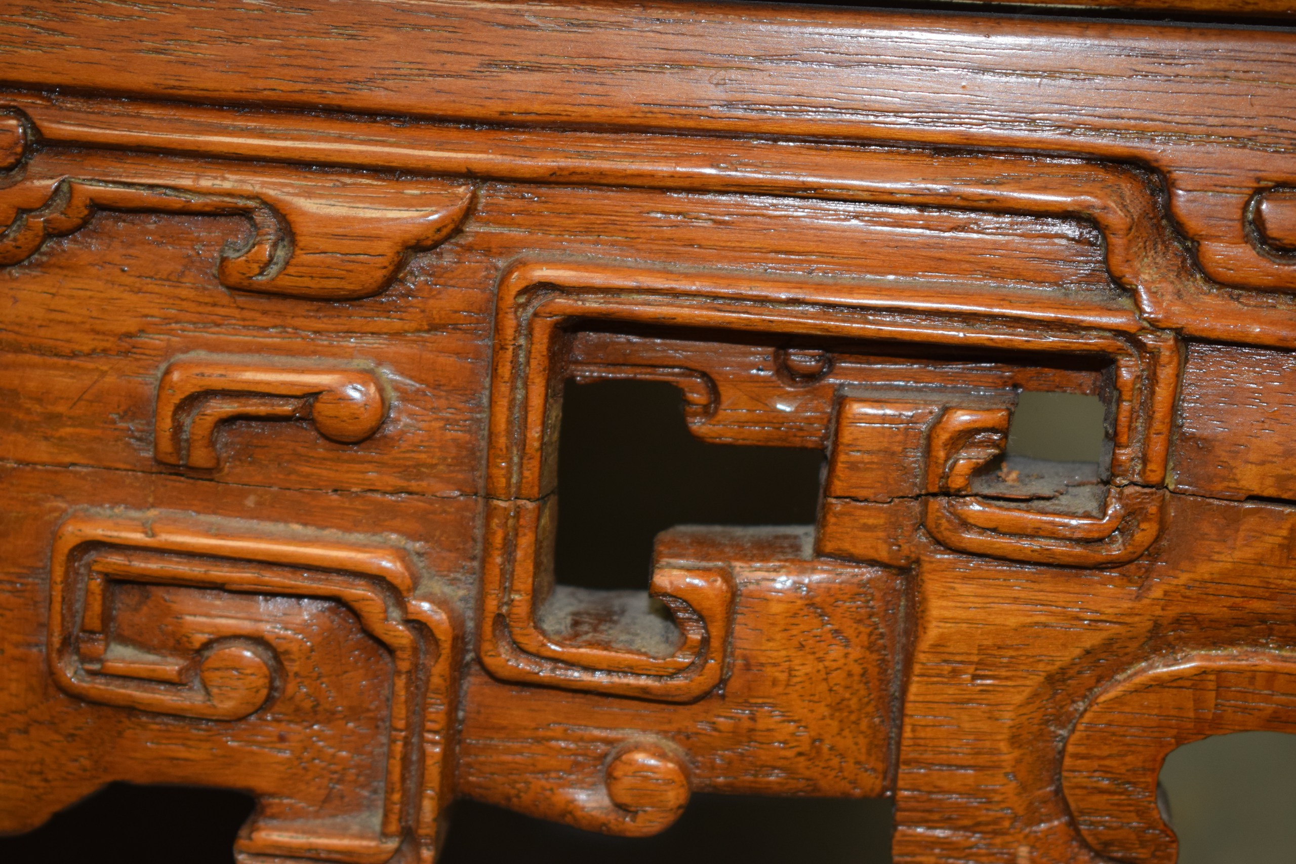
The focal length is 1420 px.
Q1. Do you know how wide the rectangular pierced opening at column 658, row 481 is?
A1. 4.4 cm

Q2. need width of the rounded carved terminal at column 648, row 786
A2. 1.3 cm

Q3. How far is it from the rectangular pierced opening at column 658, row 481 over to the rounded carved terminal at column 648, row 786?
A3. 10.3 cm

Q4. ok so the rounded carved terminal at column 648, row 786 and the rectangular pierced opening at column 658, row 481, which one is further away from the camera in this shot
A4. The rectangular pierced opening

